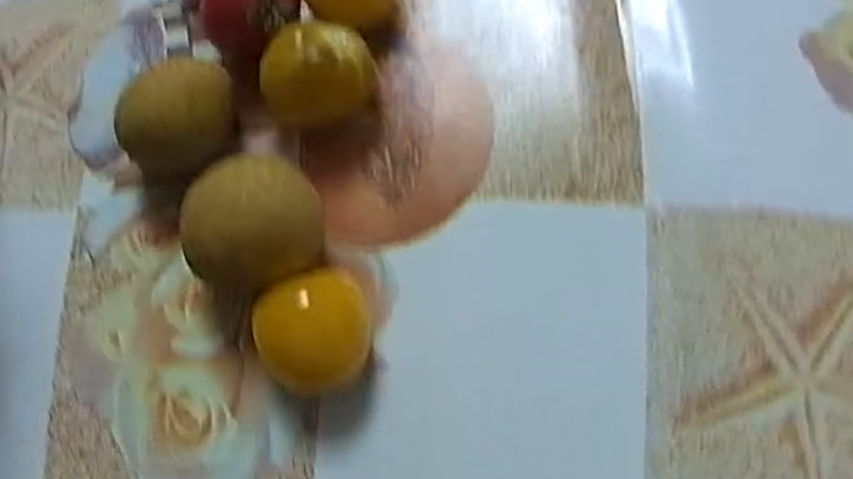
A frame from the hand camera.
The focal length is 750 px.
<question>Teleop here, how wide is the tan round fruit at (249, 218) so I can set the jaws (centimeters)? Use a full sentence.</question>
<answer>The tan round fruit at (249, 218) is roughly 2.8 centimeters across.</answer>
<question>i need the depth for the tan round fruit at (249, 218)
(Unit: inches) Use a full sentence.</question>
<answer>The distance between the lens and the tan round fruit at (249, 218) is 5.3 inches.</answer>
